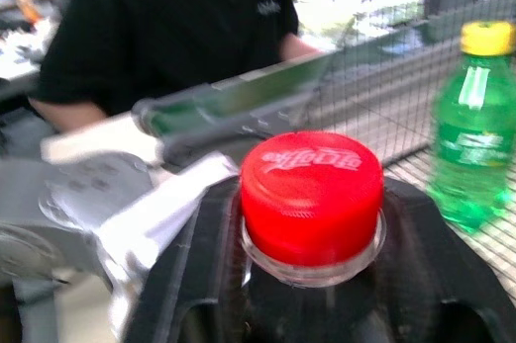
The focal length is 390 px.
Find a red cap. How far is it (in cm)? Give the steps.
Location: (311, 184)
Edge pixels: (242, 199), (381, 199)
Apparent size = 381 - 242 = 139 px
Physical size ≈ 2.5 cm
Depth = focal length × physical size / apparent size = 390 × 2.5 / 139 = 7.0 cm
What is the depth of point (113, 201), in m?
0.18
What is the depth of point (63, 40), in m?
0.66
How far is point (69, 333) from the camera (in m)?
0.29
